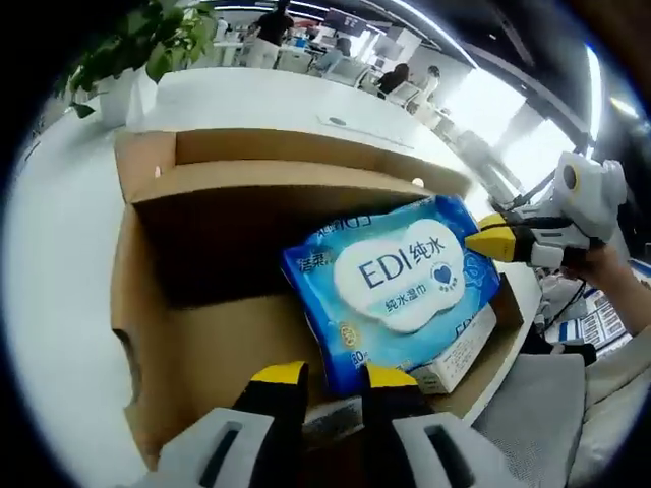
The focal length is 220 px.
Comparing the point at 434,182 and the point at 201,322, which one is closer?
the point at 201,322

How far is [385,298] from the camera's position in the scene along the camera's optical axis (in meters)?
0.134

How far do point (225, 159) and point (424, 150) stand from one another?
590 mm

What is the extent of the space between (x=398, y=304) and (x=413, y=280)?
0.022m

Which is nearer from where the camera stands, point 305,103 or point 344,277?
point 344,277

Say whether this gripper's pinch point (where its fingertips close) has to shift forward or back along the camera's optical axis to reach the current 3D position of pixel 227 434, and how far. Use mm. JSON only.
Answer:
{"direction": "back", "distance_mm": 78}

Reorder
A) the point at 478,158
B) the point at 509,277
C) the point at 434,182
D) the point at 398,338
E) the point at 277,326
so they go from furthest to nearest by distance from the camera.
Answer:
the point at 478,158
the point at 509,277
the point at 434,182
the point at 277,326
the point at 398,338

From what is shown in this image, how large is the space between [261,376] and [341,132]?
44.2cm

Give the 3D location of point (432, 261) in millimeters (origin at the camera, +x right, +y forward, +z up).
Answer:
(73, 151, 3)

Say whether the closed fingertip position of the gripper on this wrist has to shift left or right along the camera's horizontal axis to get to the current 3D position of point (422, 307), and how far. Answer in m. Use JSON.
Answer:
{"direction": "right", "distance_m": 0.062}

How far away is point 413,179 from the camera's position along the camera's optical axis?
268 millimetres

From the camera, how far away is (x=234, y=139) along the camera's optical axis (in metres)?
0.189

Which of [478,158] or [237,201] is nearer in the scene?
[237,201]

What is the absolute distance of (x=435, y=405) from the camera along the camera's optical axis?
10.9 cm

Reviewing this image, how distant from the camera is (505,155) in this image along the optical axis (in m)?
2.672

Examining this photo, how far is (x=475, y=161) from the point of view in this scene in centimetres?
238.2

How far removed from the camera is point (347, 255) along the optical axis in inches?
5.64

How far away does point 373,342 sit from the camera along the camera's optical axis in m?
0.125

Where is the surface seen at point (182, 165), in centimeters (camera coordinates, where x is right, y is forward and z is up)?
(-16.6, 16.9, 10.9)

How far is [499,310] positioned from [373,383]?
0.604 ft

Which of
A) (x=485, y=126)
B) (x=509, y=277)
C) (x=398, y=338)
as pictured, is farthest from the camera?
(x=485, y=126)

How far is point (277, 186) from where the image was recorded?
0.107 meters

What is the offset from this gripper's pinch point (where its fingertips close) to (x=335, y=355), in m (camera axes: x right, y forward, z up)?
(0.002, -0.008, -0.002)

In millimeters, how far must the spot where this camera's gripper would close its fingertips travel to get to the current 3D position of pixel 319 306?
27

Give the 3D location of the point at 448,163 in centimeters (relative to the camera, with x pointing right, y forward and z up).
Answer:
(39.4, 61.6, 35.9)
